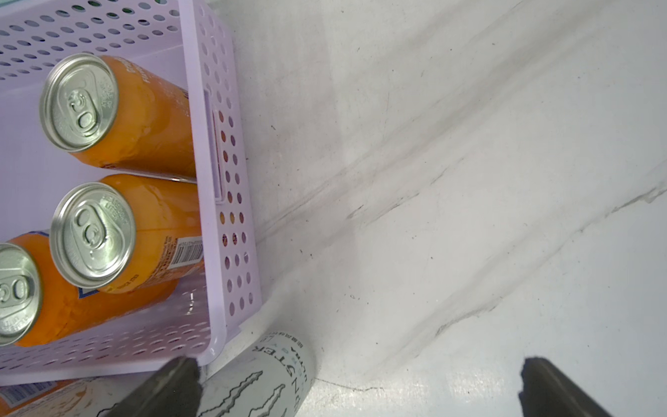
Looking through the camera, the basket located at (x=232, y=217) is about 25.1 cm away.
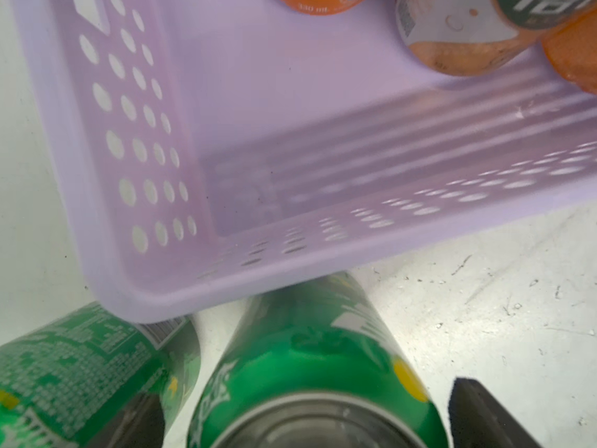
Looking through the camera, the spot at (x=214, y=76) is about 16.9 cm away.
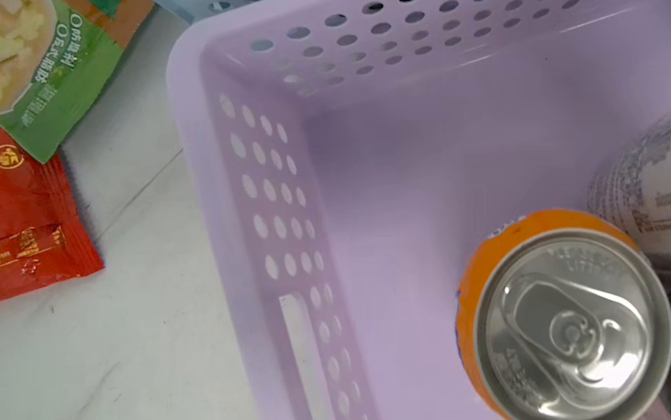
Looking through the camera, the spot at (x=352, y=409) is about 20.9 cm away.
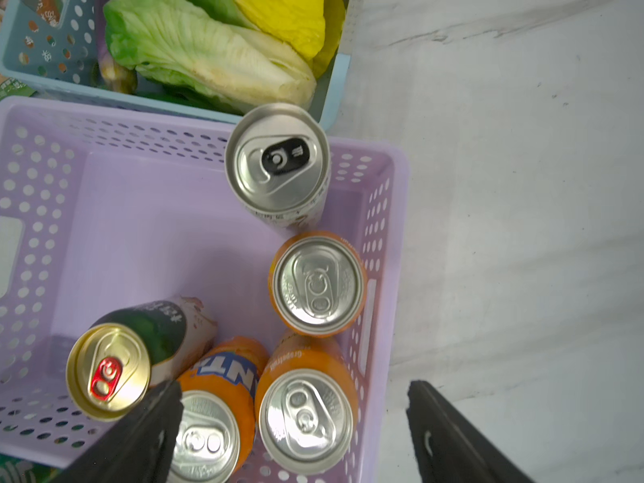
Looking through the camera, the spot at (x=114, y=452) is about 6.0 cm away.
